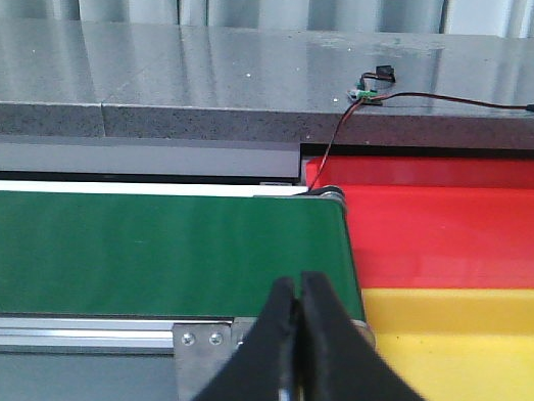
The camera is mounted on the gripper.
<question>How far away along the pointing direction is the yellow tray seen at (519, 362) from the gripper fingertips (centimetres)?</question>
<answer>around 18.9 cm</answer>
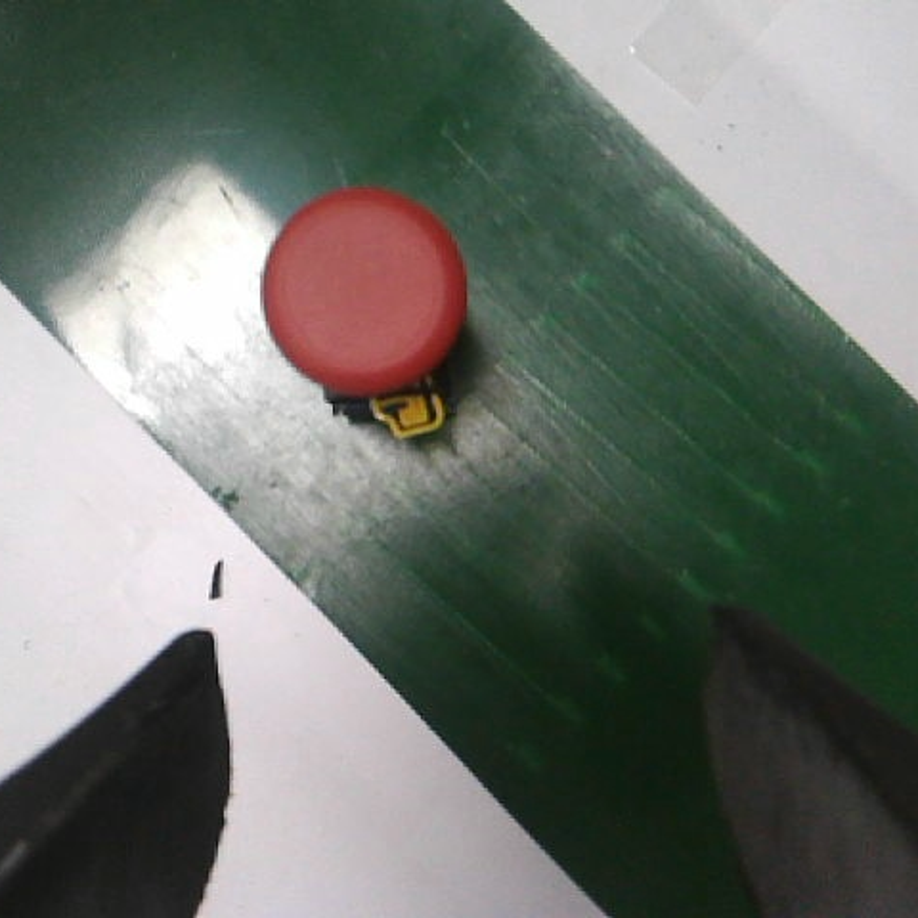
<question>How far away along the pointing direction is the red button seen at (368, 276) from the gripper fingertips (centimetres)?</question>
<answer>around 6.3 cm</answer>
